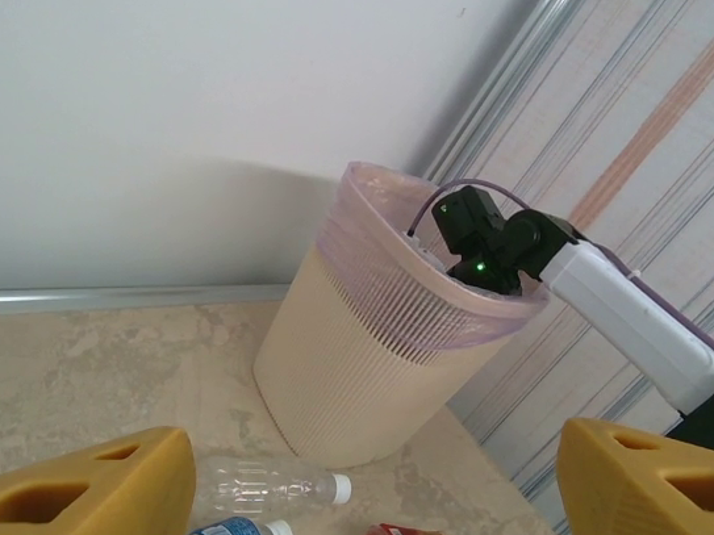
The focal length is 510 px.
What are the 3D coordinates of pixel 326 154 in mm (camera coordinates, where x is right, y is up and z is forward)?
(-49, 185, 839)

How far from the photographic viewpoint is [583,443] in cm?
8.0

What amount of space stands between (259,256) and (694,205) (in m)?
0.681

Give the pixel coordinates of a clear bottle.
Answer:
(261, 484)

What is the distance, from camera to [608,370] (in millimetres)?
770

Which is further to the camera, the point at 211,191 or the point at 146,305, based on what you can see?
the point at 211,191

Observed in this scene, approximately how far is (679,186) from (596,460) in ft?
2.557

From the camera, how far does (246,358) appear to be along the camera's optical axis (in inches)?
27.85

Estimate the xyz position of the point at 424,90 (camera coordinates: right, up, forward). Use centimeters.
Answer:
(11.6, 30.6, 87.3)

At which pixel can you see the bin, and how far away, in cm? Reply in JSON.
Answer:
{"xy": [346, 352], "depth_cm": 55.4}

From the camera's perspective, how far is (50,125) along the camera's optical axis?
1.833ft

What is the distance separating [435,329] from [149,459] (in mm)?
436

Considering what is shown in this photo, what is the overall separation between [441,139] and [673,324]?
585 millimetres

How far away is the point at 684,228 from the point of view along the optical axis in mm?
709

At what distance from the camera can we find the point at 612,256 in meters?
0.533

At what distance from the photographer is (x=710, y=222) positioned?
0.689 metres

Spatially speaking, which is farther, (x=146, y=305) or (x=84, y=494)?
(x=146, y=305)

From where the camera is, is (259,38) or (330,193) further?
(330,193)

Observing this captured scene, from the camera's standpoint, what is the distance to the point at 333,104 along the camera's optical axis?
77.5 cm
